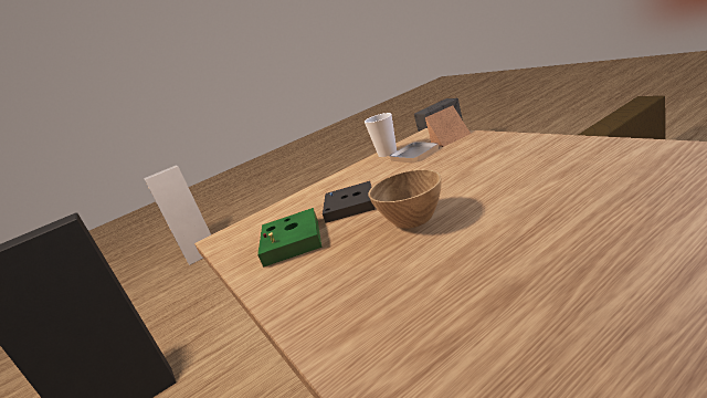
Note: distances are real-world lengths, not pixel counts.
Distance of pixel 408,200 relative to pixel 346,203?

9 inches.

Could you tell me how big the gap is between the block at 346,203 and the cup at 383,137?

9 inches.

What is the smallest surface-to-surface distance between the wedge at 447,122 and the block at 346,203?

10 inches.

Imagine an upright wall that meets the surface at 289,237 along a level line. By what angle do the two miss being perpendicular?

1 degree.

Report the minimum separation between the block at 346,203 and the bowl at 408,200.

2 inches.

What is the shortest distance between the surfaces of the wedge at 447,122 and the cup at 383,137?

4 inches.

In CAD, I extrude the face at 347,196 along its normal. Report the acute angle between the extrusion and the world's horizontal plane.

89 degrees.

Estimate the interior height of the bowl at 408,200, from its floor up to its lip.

3 inches.

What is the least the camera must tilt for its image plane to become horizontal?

68 degrees.

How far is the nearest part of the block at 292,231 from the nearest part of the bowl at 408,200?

5 inches.

